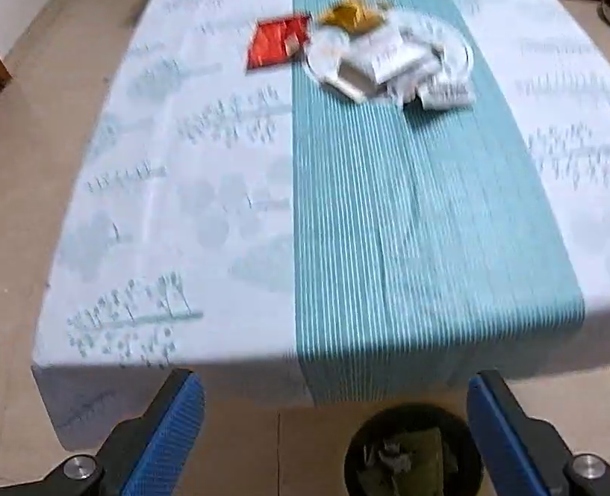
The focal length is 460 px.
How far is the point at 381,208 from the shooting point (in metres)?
0.394

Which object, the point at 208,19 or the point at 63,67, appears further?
the point at 63,67

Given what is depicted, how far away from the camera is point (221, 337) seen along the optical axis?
1.150 feet

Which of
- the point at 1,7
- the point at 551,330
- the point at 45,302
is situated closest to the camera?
the point at 551,330

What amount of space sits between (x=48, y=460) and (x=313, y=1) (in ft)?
3.770

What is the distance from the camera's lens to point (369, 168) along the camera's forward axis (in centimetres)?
41.9

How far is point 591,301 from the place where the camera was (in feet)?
1.056

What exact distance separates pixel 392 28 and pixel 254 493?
898 mm

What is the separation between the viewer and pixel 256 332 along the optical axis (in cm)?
34.9

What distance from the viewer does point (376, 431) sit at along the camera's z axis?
0.726 metres

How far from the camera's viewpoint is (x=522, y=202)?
0.378 meters

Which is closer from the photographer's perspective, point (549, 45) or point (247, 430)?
point (549, 45)

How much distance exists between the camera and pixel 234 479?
2.939ft

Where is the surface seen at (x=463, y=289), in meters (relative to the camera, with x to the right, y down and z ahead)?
(0.123, 0.032, 0.344)

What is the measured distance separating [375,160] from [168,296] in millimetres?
223

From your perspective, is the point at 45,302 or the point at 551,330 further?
the point at 45,302

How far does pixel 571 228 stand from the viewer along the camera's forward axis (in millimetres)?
359

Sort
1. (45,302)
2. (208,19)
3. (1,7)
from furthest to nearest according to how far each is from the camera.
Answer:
(1,7) > (208,19) > (45,302)

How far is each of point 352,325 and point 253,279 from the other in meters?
0.090

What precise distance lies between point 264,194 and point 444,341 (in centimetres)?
20.5

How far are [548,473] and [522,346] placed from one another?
0.296 meters

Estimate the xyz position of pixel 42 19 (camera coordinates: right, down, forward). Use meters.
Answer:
(-1.606, -1.369, 2.200)

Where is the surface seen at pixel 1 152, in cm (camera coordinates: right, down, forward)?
(-128.3, -40.1, 160.4)
